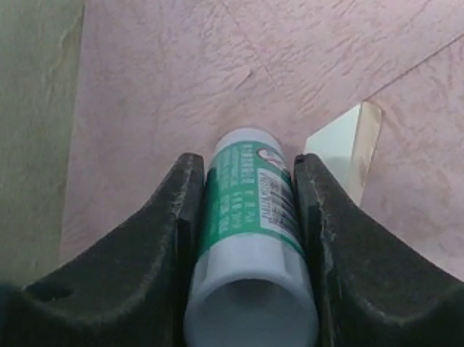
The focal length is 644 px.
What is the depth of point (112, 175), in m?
0.17
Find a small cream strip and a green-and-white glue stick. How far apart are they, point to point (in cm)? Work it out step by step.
Small cream strip: pixel (343, 151), depth: about 16.2 cm
Green-and-white glue stick: pixel (253, 210), depth: about 11.1 cm
Difference across the image: about 2.3 cm
Depth difference = 16.2 - 11.1 = 5.1 cm
Distance = sqrt(difference across the image^2 + depth difference^2) = sqrt(2.3^2 + 5.1^2) = 5.6 cm
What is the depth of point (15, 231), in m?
0.18
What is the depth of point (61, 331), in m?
0.04
